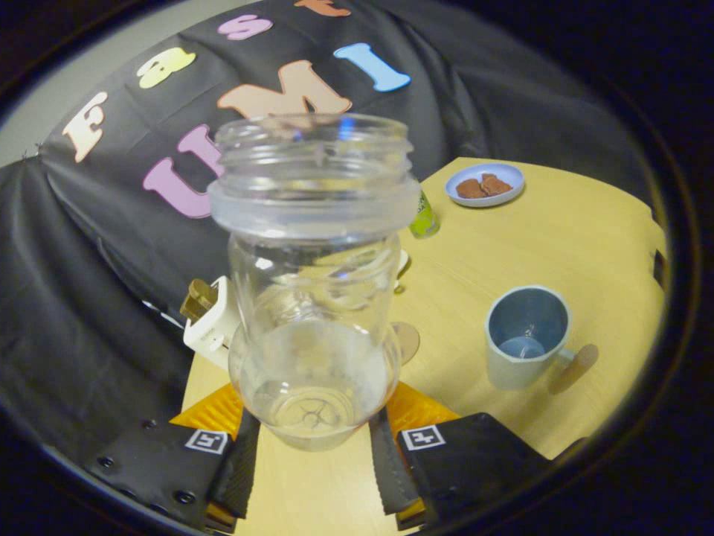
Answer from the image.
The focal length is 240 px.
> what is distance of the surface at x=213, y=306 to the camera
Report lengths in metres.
0.347 m
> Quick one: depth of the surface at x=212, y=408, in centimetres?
7.8 cm
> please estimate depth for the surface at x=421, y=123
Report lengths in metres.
0.702 m
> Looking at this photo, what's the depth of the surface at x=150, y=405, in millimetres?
370 mm
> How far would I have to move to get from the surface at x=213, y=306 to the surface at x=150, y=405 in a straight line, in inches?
18.6 in
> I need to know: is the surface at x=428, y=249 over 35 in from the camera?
Nope
